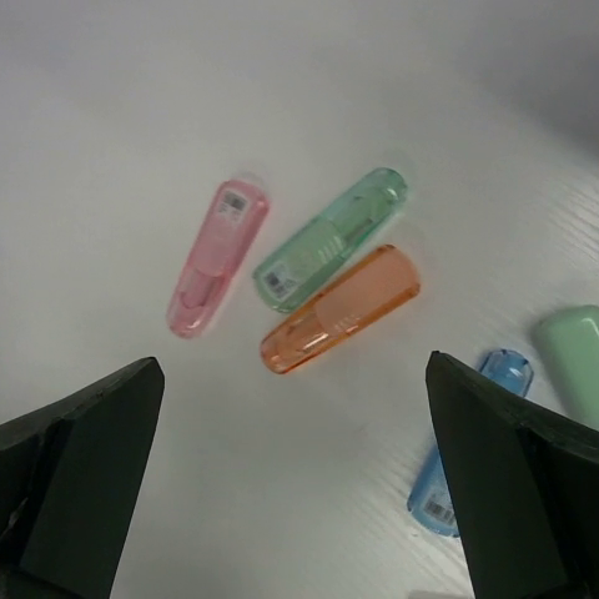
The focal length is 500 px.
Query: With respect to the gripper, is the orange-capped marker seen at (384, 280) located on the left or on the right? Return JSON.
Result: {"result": "right"}
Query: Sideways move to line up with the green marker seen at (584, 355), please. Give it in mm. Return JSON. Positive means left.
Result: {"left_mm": -110}
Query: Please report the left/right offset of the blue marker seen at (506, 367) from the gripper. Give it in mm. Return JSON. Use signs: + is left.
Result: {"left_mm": -86}
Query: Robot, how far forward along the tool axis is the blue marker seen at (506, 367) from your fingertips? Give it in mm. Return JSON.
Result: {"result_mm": 29}
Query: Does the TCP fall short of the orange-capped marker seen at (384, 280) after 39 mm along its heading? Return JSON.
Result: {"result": true}
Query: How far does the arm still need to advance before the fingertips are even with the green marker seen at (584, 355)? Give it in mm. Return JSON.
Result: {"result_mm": 24}
